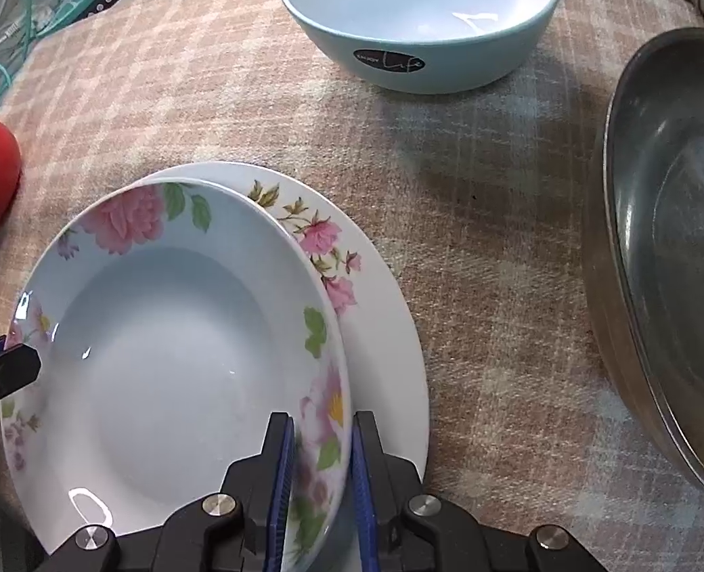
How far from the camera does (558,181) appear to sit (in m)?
0.154

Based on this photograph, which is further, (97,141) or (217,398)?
(97,141)

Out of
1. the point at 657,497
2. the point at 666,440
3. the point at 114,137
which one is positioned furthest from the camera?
the point at 114,137

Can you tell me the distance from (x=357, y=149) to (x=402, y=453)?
124mm

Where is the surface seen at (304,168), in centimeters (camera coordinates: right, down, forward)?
(-2.0, -5.2, 17.9)

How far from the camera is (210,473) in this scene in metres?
0.146

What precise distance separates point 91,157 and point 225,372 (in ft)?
0.579

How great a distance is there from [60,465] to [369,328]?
0.531 feet

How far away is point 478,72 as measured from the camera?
13.4 cm

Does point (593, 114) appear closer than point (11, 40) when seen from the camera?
Yes

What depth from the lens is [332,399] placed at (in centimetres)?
11.7

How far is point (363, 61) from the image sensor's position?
0.433 feet

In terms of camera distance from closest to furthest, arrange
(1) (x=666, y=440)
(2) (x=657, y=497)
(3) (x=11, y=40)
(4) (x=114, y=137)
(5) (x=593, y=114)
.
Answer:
(1) (x=666, y=440) < (2) (x=657, y=497) < (5) (x=593, y=114) < (4) (x=114, y=137) < (3) (x=11, y=40)

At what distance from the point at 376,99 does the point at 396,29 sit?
1.42 inches

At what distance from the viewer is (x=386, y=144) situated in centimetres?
17.4

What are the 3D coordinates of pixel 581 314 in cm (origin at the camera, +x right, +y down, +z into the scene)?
(8.8, 0.9, 14.3)

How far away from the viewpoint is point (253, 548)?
0.215ft

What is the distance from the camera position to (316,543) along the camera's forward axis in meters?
0.105

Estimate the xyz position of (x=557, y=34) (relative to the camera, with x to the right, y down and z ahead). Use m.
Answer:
(0.109, -0.131, 0.170)

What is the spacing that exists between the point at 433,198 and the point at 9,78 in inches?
18.77

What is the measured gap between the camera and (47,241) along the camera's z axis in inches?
8.66

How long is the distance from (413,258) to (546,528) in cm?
11.1

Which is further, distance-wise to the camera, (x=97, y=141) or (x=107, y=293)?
(x=97, y=141)
